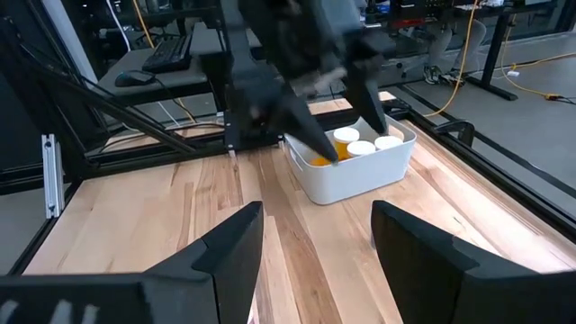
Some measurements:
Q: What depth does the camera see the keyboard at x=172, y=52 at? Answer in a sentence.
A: It's 107.5 cm away.
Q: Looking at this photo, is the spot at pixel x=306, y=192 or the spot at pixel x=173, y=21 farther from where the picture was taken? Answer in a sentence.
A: I'd go with the spot at pixel x=173, y=21.
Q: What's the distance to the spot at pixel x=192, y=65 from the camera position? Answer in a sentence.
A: It's roughly 100.1 cm from the lens.
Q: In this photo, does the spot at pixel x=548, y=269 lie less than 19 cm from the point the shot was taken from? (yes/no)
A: No.
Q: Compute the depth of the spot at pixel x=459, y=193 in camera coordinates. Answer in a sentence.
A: It's about 45.8 cm away.
